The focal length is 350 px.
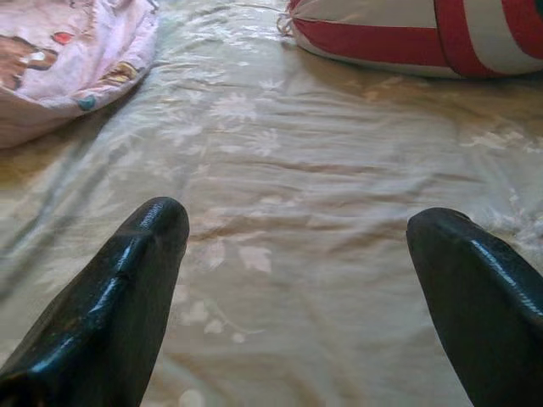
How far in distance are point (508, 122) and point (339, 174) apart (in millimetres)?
372

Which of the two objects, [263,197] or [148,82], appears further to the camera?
[148,82]

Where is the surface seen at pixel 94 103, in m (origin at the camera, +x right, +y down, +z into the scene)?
(-0.247, -0.140, 0.479)

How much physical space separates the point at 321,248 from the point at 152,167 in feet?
0.79

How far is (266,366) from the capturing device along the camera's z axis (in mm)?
285

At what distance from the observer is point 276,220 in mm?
402

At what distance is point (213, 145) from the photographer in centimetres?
49.3

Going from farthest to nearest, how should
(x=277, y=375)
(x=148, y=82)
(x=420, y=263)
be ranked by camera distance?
1. (x=148, y=82)
2. (x=277, y=375)
3. (x=420, y=263)

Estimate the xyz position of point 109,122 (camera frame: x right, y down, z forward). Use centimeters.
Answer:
(-23.8, -11.8, 50.3)

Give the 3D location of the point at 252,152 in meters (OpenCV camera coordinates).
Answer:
(-0.027, -0.072, 0.490)

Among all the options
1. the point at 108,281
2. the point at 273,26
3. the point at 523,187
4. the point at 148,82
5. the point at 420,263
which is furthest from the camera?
the point at 273,26

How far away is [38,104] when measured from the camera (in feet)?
1.35

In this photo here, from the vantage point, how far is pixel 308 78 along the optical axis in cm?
66.3

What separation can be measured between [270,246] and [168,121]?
27.3 cm

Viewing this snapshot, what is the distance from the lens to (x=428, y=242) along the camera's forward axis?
0.09m

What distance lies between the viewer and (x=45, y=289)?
0.32 m

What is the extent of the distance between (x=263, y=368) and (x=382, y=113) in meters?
0.48

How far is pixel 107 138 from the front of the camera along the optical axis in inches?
18.74

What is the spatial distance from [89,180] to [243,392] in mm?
306

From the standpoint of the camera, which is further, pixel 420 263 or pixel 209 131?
pixel 209 131

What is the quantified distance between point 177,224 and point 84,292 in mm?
37

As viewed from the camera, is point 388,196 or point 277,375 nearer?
point 277,375

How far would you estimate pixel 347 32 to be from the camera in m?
0.64
